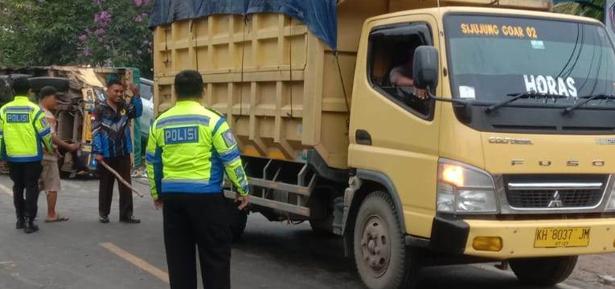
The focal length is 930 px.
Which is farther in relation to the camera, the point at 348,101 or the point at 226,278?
the point at 348,101

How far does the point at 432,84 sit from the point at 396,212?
1.05 metres

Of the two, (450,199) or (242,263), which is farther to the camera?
(242,263)

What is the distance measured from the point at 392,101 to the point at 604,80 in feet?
5.19

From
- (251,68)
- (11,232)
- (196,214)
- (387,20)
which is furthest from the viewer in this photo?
(11,232)

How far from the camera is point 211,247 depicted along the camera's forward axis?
20.7 ft

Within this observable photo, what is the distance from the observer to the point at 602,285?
8.18 metres

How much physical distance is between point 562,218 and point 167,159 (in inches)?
111

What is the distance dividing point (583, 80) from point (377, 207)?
5.87 ft

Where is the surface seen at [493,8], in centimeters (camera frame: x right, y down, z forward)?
(144, -105, 734)

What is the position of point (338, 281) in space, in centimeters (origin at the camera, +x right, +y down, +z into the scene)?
(26, 118, 801)

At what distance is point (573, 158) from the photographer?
21.6 feet

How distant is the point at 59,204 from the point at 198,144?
804 centimetres

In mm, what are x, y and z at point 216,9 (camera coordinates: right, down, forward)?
(-920, -1359, 9460)

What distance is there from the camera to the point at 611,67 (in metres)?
7.21

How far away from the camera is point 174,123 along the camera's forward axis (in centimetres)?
630

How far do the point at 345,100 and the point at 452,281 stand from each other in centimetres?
181

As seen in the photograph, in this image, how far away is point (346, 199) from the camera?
25.0 feet

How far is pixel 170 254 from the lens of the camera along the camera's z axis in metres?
6.37

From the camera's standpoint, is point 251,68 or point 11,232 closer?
point 251,68

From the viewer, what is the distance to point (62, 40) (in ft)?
92.6

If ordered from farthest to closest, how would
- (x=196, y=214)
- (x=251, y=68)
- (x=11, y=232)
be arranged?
(x=11, y=232)
(x=251, y=68)
(x=196, y=214)

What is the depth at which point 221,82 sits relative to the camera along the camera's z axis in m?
9.54
